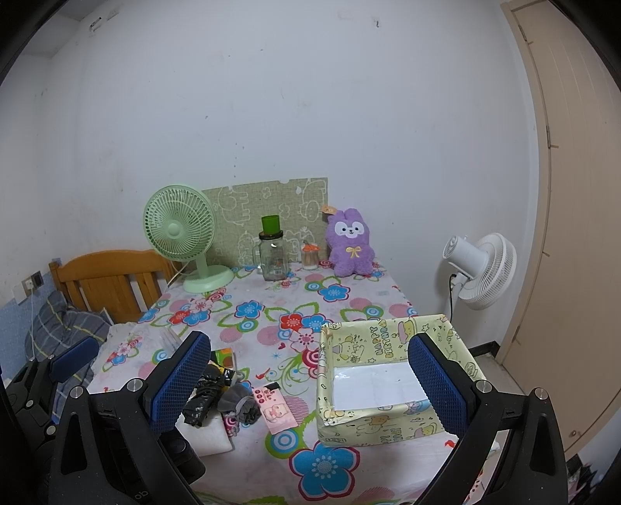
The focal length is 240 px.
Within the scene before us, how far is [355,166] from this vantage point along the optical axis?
72.0 cm

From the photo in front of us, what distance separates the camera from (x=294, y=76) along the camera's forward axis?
593 millimetres

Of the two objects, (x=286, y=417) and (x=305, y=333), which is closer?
(x=286, y=417)

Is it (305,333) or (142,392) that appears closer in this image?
(142,392)

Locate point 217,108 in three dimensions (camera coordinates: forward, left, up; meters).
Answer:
(0.618, 0.299, 0.516)

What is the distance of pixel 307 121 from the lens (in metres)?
0.659

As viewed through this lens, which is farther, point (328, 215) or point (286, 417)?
point (328, 215)

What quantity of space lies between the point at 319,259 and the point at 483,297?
578 mm

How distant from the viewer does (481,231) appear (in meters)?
0.818

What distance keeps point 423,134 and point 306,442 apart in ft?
2.980

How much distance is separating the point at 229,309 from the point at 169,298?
233mm

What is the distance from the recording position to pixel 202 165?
0.690 meters

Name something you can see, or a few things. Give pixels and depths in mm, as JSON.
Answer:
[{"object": "white floor fan", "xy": [481, 272], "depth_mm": 656}]

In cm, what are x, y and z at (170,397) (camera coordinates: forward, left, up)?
(6.9, 5.2, -5.0)

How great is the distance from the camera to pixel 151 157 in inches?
25.83

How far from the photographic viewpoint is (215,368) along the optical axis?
0.312 metres

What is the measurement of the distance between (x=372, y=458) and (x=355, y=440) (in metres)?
0.044

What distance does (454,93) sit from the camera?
0.602m
